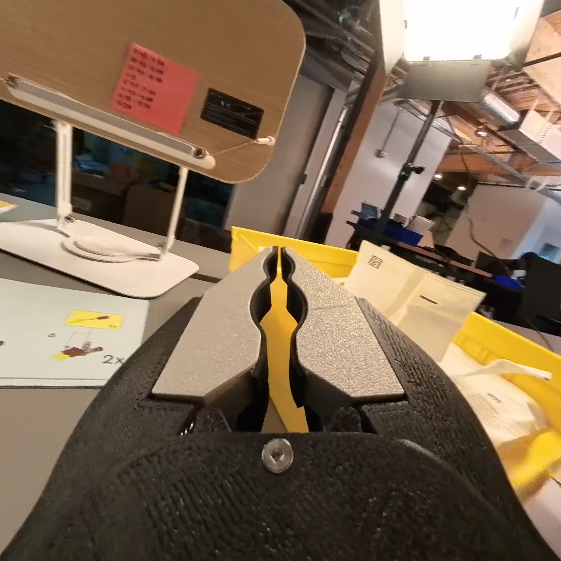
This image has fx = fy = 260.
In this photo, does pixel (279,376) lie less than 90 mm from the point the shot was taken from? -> no
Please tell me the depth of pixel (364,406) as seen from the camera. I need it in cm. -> about 6.4 cm
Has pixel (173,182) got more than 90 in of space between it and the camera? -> yes
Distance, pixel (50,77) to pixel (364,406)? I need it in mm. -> about 428 mm
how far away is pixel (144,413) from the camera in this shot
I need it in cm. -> about 6.2 cm
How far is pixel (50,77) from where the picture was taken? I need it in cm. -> about 28.0 cm
